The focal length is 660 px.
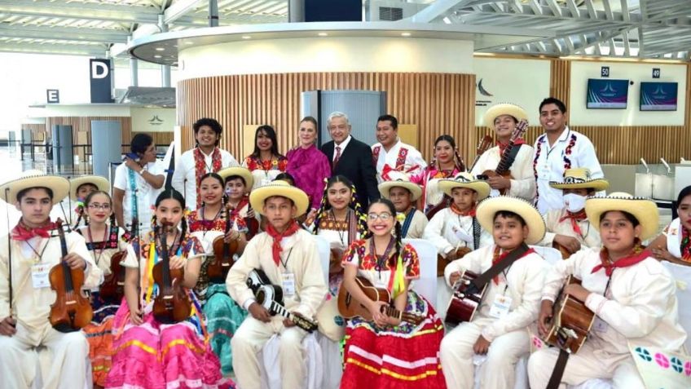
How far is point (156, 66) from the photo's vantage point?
4519cm

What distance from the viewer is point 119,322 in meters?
3.91

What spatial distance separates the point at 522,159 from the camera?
224 inches

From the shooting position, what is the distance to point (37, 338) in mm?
3719

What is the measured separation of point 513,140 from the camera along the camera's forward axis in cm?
569

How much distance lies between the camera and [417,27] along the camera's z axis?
10.6 meters

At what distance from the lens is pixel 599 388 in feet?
10.6

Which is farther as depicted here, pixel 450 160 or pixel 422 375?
pixel 450 160

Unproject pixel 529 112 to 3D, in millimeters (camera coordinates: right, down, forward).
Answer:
(5114, -2290, 18328)

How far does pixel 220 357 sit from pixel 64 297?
1232mm

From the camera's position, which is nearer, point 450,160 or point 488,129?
point 450,160

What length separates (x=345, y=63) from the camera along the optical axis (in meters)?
11.3

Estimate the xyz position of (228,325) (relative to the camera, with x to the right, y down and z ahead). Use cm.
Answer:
(-80, 90, 450)

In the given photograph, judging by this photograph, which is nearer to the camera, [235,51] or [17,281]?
[17,281]

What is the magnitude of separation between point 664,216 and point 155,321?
1032cm

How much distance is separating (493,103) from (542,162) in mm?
12386

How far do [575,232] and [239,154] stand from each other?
847 cm

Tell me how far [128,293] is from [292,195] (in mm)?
1155

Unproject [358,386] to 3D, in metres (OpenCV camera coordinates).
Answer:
(0.07, 1.07, 3.67)

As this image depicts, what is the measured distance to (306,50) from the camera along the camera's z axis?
1132 centimetres

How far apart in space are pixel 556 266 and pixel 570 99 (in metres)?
16.6

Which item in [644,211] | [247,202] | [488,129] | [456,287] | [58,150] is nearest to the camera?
[644,211]

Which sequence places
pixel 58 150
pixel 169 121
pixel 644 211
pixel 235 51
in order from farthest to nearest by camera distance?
1. pixel 169 121
2. pixel 58 150
3. pixel 235 51
4. pixel 644 211
